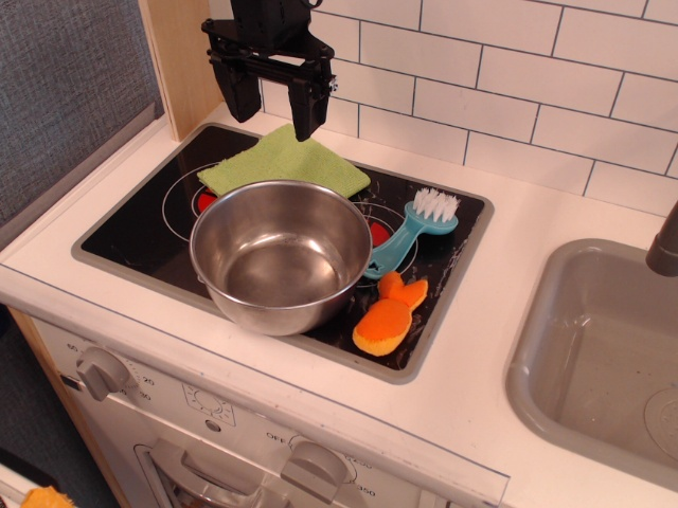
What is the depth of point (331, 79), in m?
0.407
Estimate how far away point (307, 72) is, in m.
0.406
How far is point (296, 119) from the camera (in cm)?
42.9
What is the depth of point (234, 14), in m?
0.398
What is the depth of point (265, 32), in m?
0.394
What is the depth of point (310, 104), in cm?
41.4
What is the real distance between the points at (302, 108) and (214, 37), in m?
0.083
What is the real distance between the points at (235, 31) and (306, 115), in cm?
7.3
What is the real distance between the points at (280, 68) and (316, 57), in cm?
3.8
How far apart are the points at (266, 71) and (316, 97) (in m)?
0.040
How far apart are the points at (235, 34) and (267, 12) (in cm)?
4.2
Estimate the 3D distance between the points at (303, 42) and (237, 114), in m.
0.082
